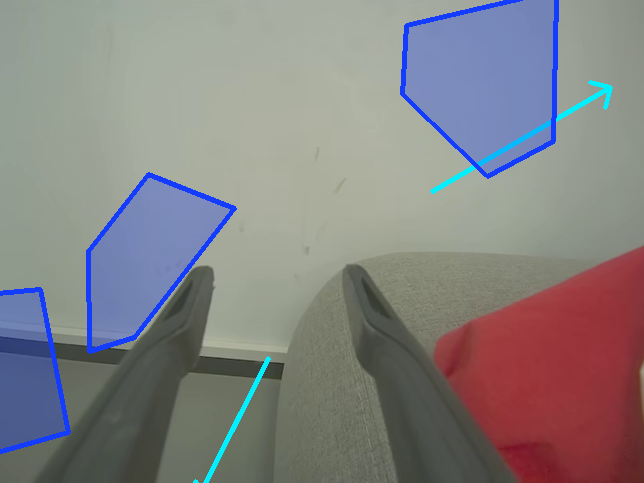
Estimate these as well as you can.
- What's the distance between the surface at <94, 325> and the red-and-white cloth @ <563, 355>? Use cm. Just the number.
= 56.3
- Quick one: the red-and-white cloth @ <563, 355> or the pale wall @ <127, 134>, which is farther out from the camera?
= pale wall
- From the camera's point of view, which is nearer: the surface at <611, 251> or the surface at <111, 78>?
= surface at <111, 78>
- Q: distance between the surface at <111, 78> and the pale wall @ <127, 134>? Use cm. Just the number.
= 5.8
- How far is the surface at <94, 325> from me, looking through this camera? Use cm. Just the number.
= 45.9
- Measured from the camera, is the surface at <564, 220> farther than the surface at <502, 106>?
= yes
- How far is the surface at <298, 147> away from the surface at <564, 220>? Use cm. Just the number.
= 34.4
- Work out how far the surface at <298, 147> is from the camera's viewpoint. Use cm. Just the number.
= 37.7
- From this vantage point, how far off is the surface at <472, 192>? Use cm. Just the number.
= 40.9
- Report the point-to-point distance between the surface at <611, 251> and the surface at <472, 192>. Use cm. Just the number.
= 21.9
